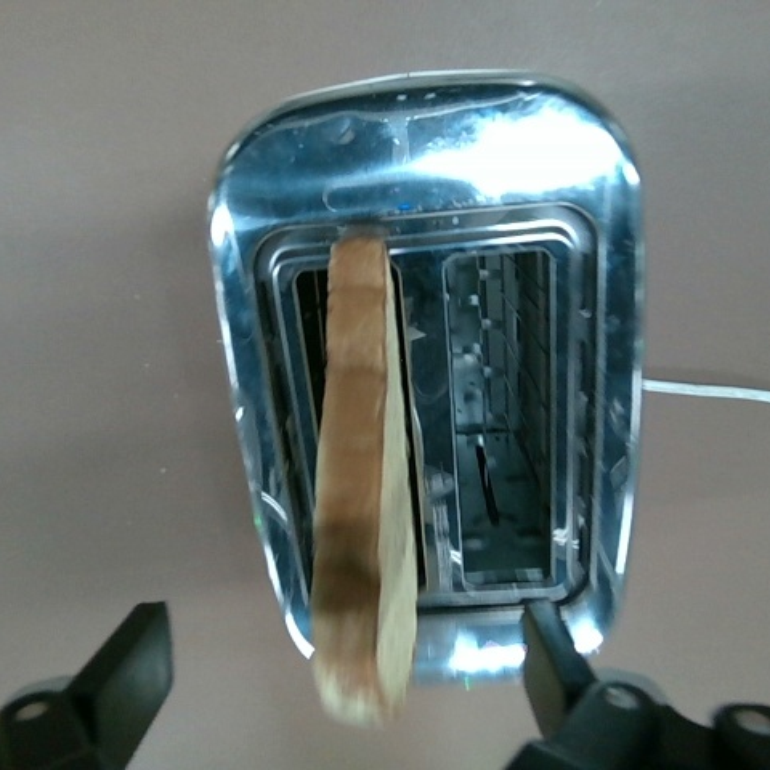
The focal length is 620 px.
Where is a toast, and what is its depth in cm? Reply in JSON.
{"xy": [358, 466], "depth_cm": 17.8}
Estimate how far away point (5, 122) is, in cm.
37.4
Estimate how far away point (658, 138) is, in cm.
36.0
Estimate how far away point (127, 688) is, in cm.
12.5
